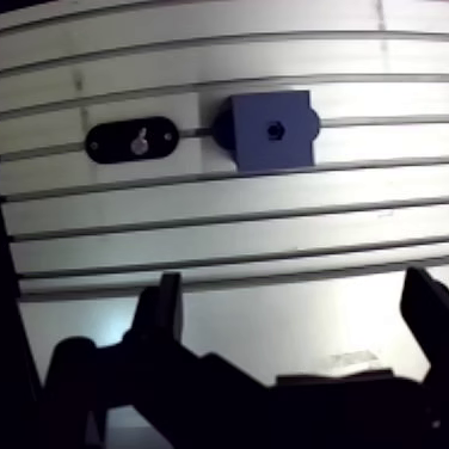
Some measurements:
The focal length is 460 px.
The longest visible dimension of the flat black oval holder is 11 centimeters.
Measured across, the flat black oval holder comes to 4 centimeters.
Out of the matt blue cube-shaped block and the slotted aluminium table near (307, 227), closest to the camera is the matt blue cube-shaped block.
